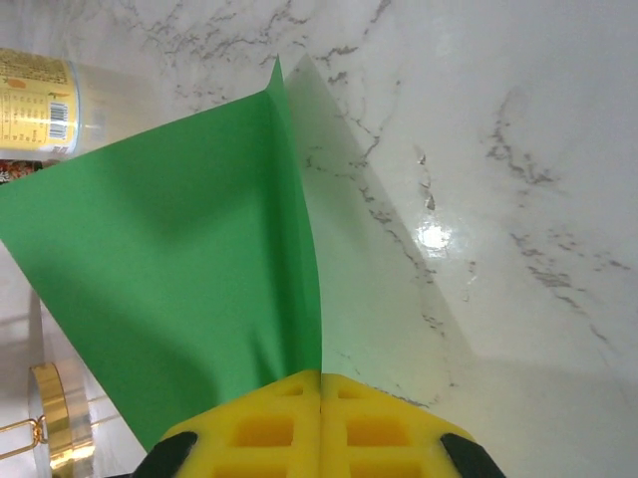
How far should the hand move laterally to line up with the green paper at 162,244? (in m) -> Left by 0.039 meters
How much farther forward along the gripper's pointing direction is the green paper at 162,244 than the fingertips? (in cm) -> 1.8 centimeters
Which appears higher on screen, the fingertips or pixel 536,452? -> The fingertips
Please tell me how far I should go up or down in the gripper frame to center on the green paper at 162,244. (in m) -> Up by 0.031 meters
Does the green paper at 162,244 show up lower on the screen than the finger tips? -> No
